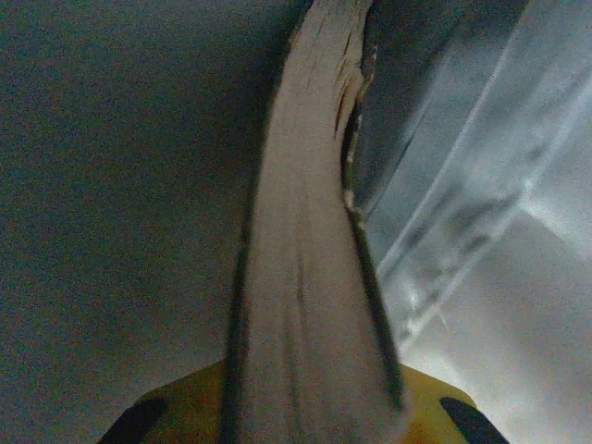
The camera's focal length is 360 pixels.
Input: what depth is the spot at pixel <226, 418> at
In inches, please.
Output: 2.3 in.
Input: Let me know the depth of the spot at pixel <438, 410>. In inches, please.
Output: 2.3 in.
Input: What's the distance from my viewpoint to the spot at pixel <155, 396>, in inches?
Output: 2.6 in.
